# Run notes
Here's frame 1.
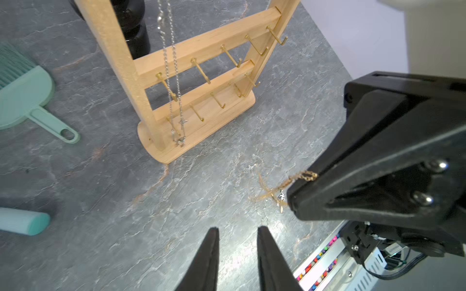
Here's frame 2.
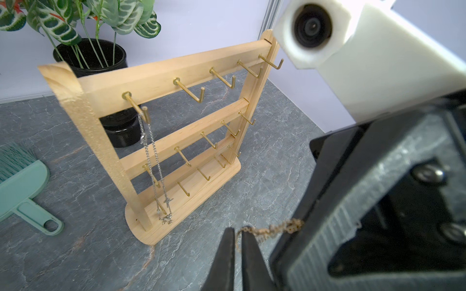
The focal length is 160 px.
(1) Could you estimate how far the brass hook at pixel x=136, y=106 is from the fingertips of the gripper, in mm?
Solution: 102 mm
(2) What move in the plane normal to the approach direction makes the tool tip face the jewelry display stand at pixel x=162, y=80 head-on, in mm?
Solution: 59 mm left / 71 mm up
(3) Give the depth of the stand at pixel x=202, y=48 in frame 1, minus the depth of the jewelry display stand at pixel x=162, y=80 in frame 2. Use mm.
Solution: 41 mm
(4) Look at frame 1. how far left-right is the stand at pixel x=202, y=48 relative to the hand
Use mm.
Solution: 34 mm left
